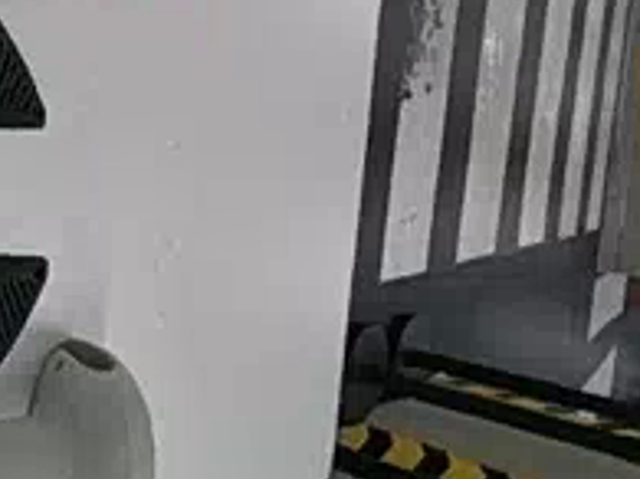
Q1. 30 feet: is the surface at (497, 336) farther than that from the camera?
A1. No.

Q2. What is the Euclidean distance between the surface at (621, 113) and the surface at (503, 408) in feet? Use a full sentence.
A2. The surface at (621, 113) and the surface at (503, 408) sit about 15.5 feet from each other.

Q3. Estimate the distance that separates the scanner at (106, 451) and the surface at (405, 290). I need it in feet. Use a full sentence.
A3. The scanner at (106, 451) and the surface at (405, 290) are 8.0 feet apart.

